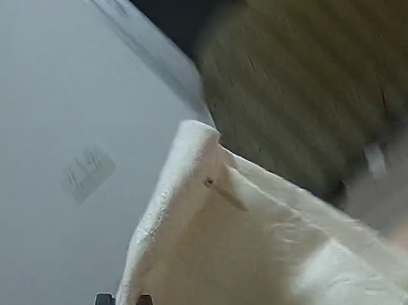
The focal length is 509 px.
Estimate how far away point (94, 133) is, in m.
1.477
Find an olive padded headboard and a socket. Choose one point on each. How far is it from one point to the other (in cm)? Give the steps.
Olive padded headboard: pixel (385, 7), depth ≈ 107.8 cm
Socket: pixel (90, 172), depth ≈ 150.3 cm
Difference in the image plane ≈ 84.7 cm
Depth difference = 150.3 - 107.8 = 42.5 cm
Total distance = sqrt(difference in the image plane^2 + depth difference^2) = sqrt(84.7^2 + 42.5^2) = 94.8 cm
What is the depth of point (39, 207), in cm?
157.8
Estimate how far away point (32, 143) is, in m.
1.546
